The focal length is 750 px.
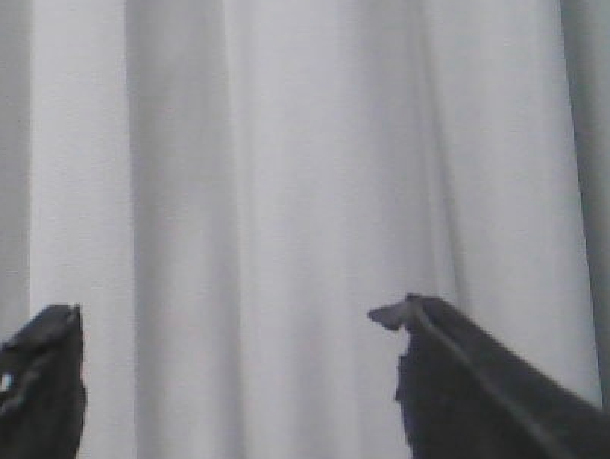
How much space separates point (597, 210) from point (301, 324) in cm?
29.5

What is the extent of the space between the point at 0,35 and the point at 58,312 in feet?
1.942

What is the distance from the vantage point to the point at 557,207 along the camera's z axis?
0.674 meters

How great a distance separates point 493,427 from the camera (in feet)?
0.270

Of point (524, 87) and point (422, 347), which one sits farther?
point (524, 87)

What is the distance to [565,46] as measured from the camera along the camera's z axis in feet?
2.283

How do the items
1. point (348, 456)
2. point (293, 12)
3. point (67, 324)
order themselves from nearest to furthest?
point (67, 324)
point (293, 12)
point (348, 456)

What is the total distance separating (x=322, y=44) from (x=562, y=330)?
325mm

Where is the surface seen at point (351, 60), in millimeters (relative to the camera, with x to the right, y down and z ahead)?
(39, -143, 630)

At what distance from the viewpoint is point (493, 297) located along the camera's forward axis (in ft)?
2.262

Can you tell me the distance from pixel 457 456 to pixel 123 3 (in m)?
0.588

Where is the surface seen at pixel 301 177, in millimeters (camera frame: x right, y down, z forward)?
(-3, -46, 656)

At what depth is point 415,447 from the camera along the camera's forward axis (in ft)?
0.354

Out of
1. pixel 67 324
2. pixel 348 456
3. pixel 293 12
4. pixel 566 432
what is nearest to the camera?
pixel 566 432

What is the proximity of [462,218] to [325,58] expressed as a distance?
0.613ft

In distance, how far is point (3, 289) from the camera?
636 mm

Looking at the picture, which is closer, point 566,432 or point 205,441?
point 566,432

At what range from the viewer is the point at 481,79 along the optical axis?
2.180 feet

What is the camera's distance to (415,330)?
0.105 meters

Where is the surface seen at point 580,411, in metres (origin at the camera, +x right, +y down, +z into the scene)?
(0.029, 0.019, 0.084)

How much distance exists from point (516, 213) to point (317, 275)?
182mm

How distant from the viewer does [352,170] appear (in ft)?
2.129

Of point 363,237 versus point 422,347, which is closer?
point 422,347
